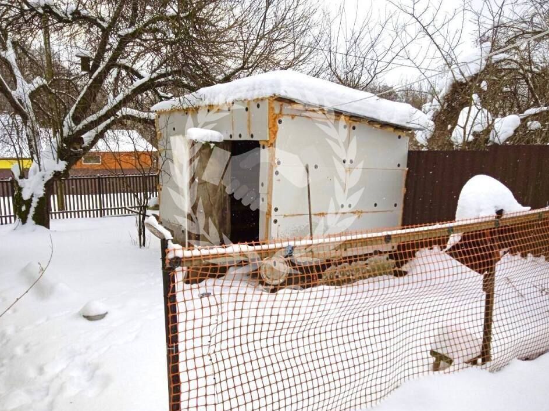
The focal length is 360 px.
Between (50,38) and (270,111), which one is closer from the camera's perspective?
(270,111)

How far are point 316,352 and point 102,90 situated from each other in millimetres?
8141

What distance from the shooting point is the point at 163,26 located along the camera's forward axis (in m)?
7.23

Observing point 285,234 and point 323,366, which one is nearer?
point 323,366

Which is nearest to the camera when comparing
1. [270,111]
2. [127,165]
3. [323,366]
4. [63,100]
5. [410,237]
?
[410,237]

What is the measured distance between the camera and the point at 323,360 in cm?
313

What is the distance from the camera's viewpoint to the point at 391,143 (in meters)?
6.02

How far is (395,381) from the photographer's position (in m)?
2.93

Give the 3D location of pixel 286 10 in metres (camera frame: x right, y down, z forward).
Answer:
(0.34, -5.75, 10.49)

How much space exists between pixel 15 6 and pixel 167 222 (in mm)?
4997

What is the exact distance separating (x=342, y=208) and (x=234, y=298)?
218 cm

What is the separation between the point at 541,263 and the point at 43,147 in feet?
37.0

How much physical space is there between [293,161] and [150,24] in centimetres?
469

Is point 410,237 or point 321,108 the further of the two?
point 321,108

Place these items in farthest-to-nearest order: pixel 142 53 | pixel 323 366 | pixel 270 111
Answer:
pixel 142 53 > pixel 270 111 > pixel 323 366

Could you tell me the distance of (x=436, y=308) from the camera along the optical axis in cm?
409

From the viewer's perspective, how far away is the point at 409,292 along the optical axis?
4489mm

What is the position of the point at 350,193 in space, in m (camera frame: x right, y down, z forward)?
(1.19, -0.20, 5.63)

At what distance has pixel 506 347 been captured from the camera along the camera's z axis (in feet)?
10.9

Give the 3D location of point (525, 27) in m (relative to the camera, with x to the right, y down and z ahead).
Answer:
(5.70, -4.05, 8.25)

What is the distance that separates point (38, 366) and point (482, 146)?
8.68m

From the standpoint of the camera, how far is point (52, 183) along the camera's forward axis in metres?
8.89

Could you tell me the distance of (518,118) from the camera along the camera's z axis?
7.14m
